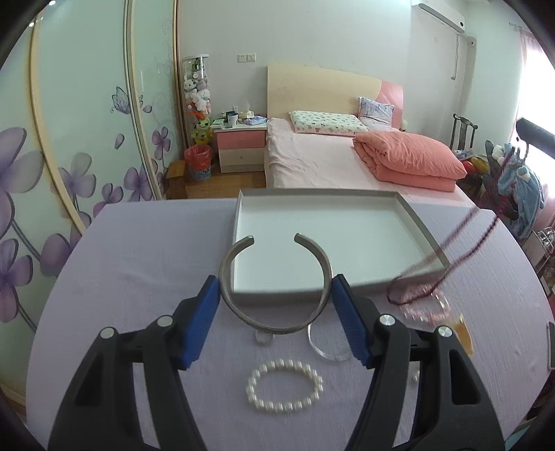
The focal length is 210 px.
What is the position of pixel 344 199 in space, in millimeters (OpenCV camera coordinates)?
(133, -52, 400)

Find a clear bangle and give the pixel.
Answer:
(326, 350)

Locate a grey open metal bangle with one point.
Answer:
[273, 326]

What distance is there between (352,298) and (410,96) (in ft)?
8.99

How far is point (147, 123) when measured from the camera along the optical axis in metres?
1.21

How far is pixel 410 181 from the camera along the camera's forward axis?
3.499 feet

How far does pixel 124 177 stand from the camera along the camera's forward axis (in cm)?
104.9

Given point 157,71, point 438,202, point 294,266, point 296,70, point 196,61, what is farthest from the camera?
point 296,70

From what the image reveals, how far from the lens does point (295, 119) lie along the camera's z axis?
1654 millimetres

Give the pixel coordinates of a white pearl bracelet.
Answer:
(283, 385)

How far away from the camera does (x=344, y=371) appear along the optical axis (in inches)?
7.23

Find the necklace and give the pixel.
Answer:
[476,247]

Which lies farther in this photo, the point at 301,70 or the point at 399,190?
the point at 301,70

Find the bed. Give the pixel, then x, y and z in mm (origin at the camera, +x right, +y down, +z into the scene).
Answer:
(330, 162), at (328, -389, 1241)

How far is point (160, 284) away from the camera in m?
0.26

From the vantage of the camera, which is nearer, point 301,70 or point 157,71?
point 157,71

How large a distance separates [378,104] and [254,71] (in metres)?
1.26

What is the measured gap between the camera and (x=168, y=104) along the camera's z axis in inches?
58.90

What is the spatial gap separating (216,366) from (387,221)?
370 millimetres

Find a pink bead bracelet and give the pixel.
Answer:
(425,305)

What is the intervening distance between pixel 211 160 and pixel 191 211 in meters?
1.65

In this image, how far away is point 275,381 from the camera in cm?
17.8

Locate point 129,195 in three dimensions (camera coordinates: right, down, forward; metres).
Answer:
(-0.947, -0.197, 1.130)
